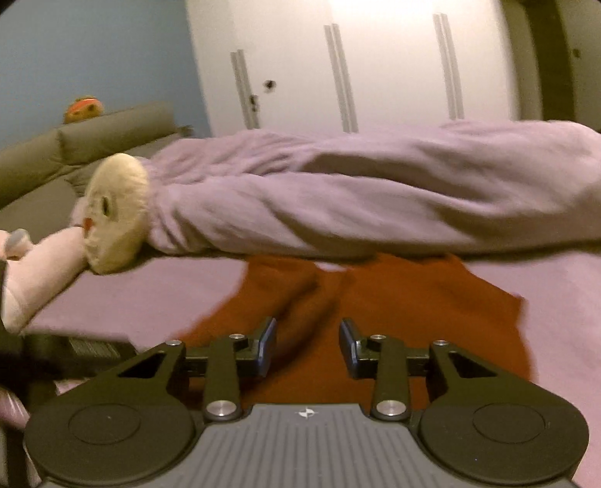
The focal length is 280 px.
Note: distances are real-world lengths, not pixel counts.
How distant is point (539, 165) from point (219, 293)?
0.50 metres

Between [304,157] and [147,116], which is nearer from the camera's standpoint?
[304,157]

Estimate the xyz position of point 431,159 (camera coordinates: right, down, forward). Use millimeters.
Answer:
(185, -122, 367)

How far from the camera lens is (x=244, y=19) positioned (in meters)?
1.81

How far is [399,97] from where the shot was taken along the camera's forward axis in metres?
1.78

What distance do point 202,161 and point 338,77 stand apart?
149.8 cm

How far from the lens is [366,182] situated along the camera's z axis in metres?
0.42

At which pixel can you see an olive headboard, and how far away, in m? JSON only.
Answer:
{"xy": [72, 150], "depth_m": 1.046}

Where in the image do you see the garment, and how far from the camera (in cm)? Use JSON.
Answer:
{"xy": [430, 304], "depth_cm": 27.0}

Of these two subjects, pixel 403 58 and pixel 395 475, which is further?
pixel 403 58

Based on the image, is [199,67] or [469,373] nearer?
[469,373]

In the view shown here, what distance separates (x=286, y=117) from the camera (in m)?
2.15

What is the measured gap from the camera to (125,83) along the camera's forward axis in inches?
61.42

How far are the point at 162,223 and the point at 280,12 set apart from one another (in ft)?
6.92

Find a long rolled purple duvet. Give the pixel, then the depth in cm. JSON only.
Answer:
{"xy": [380, 200], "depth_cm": 39.8}

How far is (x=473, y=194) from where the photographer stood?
0.33 meters

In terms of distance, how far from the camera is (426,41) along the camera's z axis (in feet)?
4.88

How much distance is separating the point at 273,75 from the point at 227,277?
209.0 cm

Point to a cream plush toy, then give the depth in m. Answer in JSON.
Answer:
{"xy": [118, 212], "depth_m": 0.526}

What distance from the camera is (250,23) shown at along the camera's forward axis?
1818 mm

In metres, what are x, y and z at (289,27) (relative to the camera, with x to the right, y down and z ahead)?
(-0.093, -1.680, 1.756)
